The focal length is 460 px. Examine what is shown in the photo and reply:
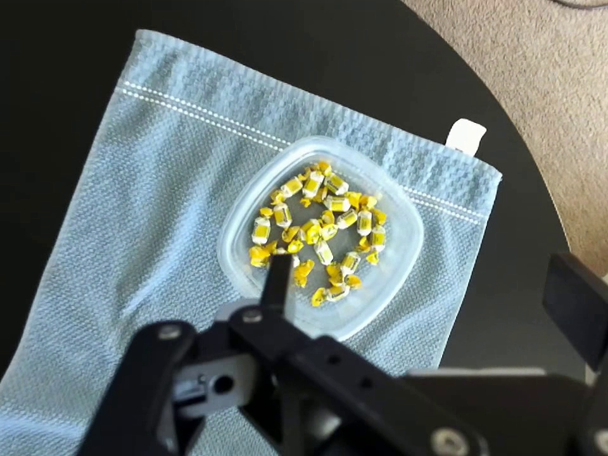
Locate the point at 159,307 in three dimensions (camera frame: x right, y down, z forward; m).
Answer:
(-0.144, 0.080, 0.479)

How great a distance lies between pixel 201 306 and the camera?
0.48 metres

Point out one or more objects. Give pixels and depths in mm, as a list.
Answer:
- blue-grey towel (138, 221): 475 mm

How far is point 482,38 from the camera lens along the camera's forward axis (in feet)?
4.22

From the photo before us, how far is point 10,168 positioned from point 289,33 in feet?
1.00

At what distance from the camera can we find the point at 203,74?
478 mm

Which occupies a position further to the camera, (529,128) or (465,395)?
(529,128)

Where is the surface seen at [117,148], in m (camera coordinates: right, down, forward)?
(-0.183, -0.079, 0.474)

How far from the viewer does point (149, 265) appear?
1.565 ft

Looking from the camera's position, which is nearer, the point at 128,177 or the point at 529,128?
the point at 128,177

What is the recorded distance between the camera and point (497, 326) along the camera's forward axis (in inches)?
19.99

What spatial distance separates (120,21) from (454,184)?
38.0 cm

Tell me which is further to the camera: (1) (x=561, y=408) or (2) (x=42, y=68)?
(2) (x=42, y=68)

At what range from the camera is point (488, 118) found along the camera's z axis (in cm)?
50.0

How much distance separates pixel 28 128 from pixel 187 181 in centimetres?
16.0

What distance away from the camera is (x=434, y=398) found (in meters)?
0.09

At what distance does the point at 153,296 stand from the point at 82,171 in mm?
142

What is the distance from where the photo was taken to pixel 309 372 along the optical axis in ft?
0.29
